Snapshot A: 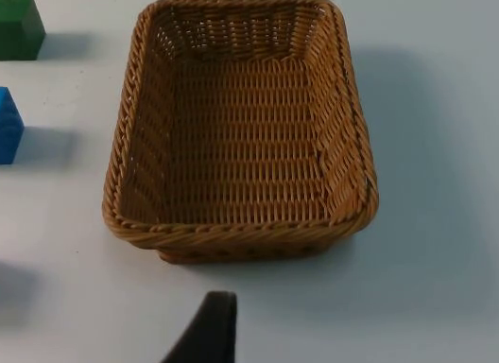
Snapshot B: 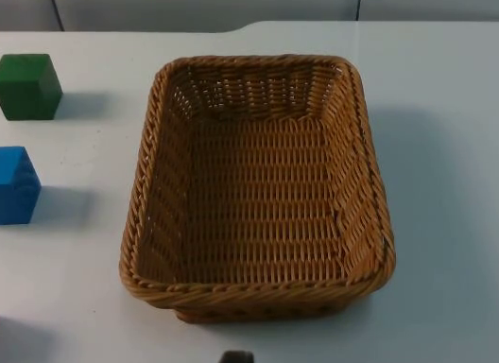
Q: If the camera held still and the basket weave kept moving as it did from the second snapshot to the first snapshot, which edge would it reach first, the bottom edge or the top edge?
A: the top edge
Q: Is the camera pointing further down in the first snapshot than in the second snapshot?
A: yes
